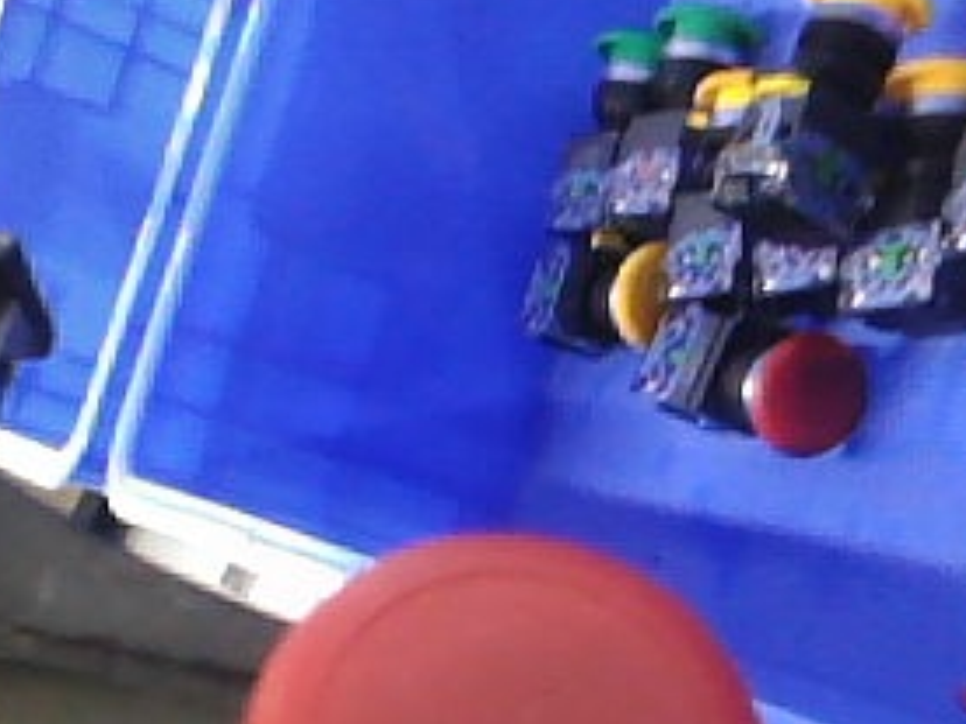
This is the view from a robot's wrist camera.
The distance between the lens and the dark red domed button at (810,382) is 0.52 m.
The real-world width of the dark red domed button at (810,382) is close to 0.04 m.
